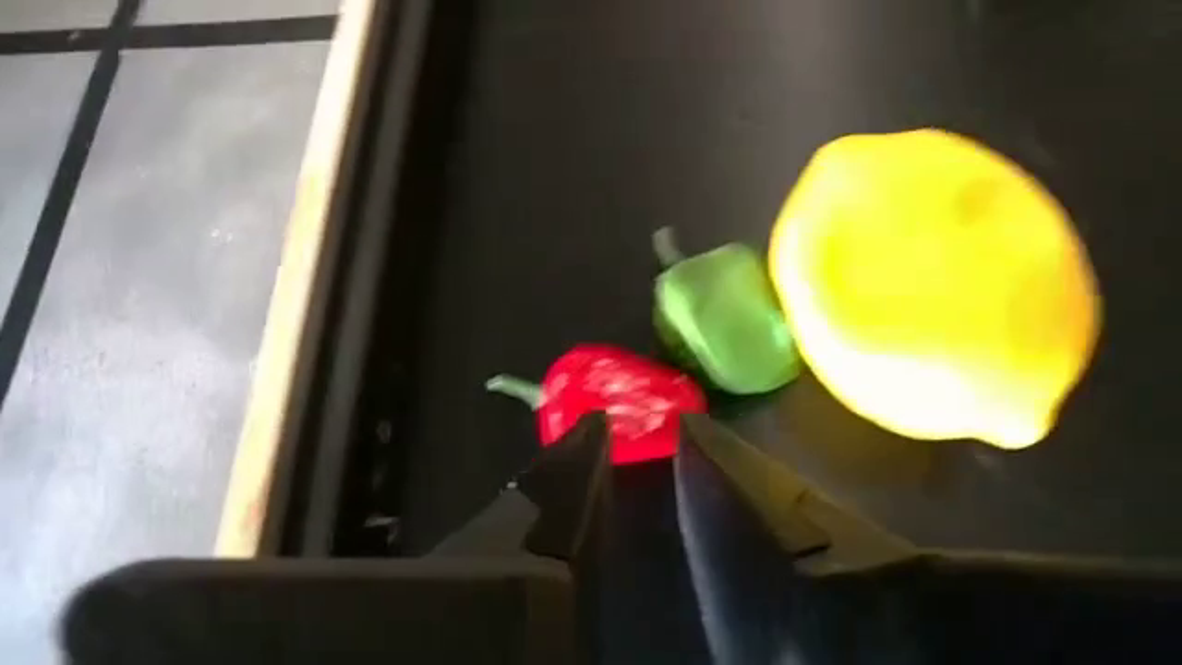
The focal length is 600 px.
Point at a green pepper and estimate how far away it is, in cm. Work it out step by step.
Location: (724, 320)
Endpoints: (656, 332), (770, 290)
Size in the image = sqrt((770 - 656)^2 + (332 - 290)^2) = 121 px
Real size: about 2.9 cm
Distance = focal length * real size / size in the image = 600 * 2.9 / 121 = 14.4 cm
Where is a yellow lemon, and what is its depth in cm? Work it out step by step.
Location: (933, 285)
Endpoints: (786, 203), (1083, 372)
Size in the image = sqrt((1083 - 786)^2 + (372 - 203)^2) = 342 px
Real size: about 6.3 cm
Distance = focal length * real size / size in the image = 600 * 6.3 / 342 = 11.1 cm
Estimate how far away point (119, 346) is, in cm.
119.3
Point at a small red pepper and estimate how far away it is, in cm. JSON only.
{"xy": [619, 396], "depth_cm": 13.1}
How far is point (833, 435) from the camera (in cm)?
14.1
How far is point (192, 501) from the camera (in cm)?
108.5
